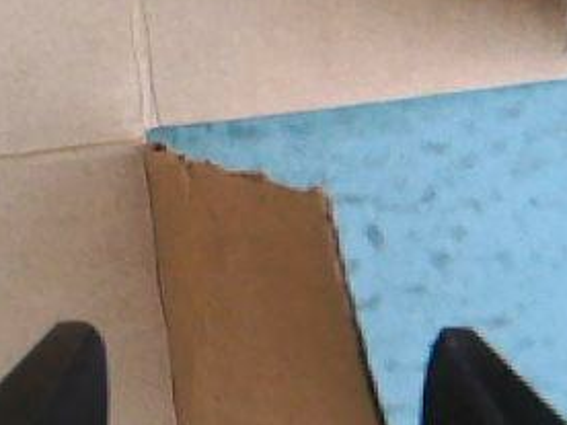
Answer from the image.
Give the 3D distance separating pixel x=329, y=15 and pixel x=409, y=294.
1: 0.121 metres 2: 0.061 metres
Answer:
2
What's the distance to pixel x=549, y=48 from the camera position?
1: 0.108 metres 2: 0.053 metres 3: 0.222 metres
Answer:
3
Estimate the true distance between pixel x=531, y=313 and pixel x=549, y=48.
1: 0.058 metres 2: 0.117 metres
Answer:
1
